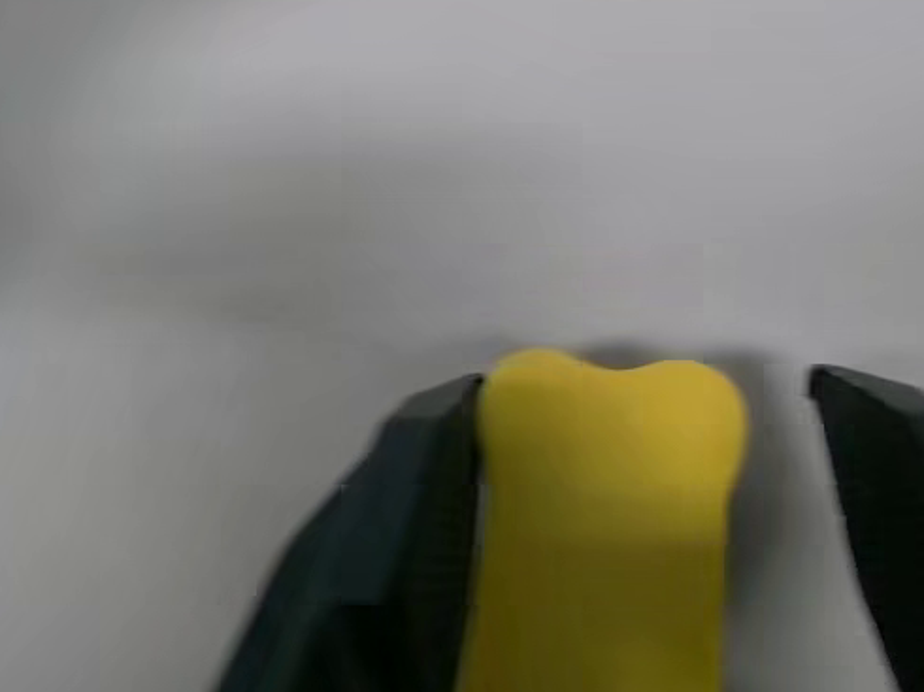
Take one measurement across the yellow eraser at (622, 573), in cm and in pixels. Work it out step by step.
Real size: about 2.9 cm
Edge pixels: (482, 561), (722, 582)
Apparent size = sqrt((722 - 482)^2 + (582 - 561)^2) = 241 px
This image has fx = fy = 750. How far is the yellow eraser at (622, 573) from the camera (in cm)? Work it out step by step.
Depth = focal length * real size / apparent size = 750 * 2.9 / 241 = 9.0 cm
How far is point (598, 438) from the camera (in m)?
0.094
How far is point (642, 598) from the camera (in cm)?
8.8
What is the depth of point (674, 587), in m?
0.088
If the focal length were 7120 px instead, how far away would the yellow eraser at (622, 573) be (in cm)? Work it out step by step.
Depth = focal length * real size / apparent size = 7120 * 2.9 / 241 = 85.7 cm
